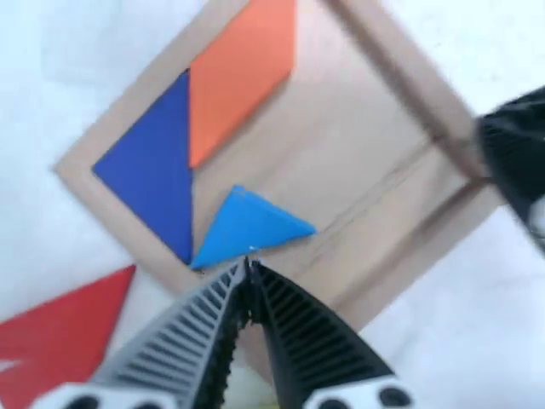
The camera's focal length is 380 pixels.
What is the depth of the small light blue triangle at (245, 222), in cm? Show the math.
Physical span: about 2.5 cm
Edges: (235, 187), (254, 251)
Span in the image = sqrt((254 - 235)^2 + (251 - 187)^2) = 67 px
Distance = focal length * physical span / span in the image = 380 * 2.5 / 67 = 14.2 cm
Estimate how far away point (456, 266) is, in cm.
14.7
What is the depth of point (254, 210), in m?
0.141
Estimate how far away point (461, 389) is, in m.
0.153
